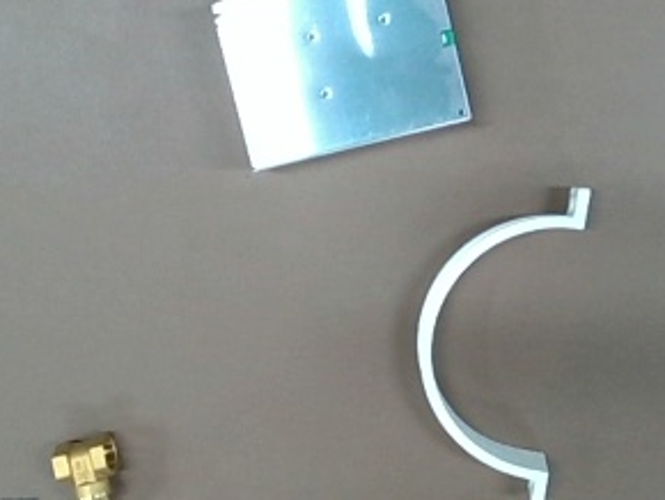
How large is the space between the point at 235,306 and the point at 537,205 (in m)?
0.20

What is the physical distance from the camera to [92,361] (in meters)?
0.57

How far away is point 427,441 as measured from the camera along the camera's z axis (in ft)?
1.89

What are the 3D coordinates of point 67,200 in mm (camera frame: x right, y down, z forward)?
(-165, -31, 560)

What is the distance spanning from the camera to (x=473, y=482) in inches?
22.83

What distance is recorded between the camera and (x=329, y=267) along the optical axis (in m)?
0.56

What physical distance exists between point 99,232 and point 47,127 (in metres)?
0.07

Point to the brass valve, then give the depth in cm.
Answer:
(92, 475), 56.2 cm

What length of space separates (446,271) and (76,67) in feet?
0.85

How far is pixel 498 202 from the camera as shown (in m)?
0.55

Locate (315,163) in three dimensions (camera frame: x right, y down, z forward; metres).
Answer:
(-0.010, -0.054, 0.552)

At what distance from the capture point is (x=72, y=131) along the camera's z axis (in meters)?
0.55

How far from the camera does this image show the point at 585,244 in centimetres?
55.5

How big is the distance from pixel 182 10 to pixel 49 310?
0.678 feet

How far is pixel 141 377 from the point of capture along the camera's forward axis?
575 millimetres
